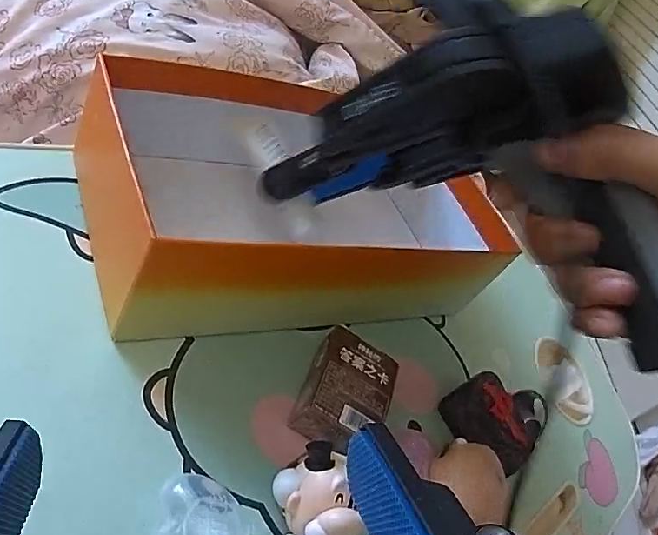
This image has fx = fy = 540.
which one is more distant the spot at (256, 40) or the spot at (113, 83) That would be the spot at (256, 40).
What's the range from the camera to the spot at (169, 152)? Depth: 28.6 cm.
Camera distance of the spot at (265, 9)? It's 54.2 cm away.
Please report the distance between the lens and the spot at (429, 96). 18.4 cm from the camera.
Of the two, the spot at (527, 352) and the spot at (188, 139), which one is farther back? The spot at (527, 352) is further away.
